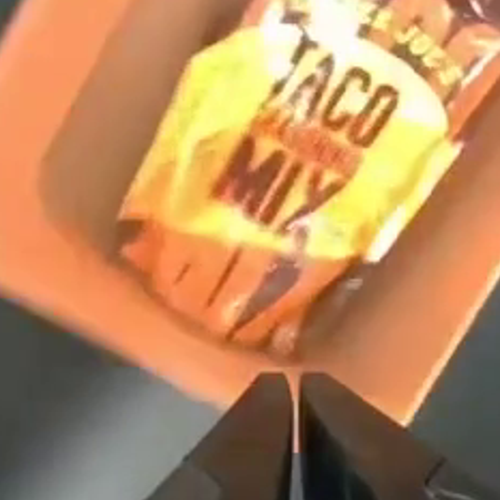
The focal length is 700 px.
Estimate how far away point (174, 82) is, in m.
0.207
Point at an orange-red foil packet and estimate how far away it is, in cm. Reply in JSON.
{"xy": [327, 101], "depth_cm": 19.0}
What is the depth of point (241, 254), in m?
0.202
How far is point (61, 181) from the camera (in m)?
0.212
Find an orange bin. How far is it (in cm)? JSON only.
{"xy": [37, 164], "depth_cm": 21.1}
